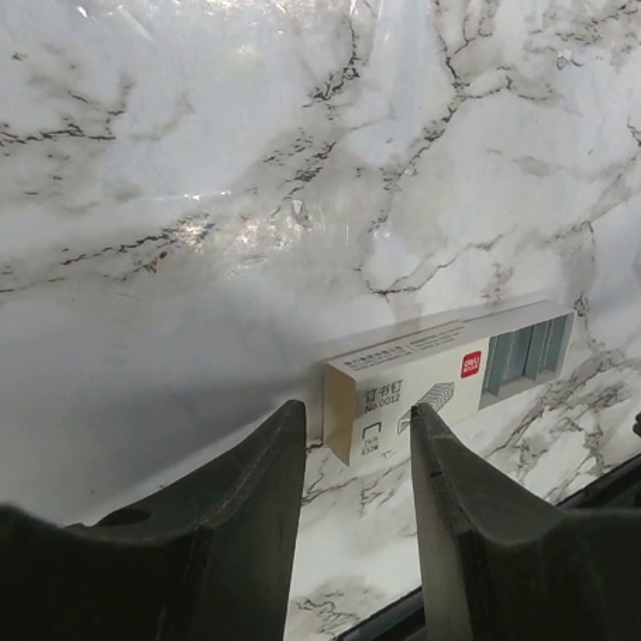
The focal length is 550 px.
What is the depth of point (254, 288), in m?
0.137
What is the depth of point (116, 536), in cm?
6.3
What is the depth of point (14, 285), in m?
0.105
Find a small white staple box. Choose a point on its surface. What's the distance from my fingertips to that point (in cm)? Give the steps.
Where the fingertips would meet: at (357, 414), depth ≈ 14.9 cm
Small white staple box: at (459, 366), depth ≈ 17.4 cm
Forward = object depth − fingertip depth = 17.4 − 14.9 = 2.5 cm
Right of the fingertips ≈ 3.1 cm
Down from the fingertips ≈ -1.2 cm
Distance = √(forward² + right² + down²) = √(2.5² + 3.1² + (-1.2)²) = 4.2 cm
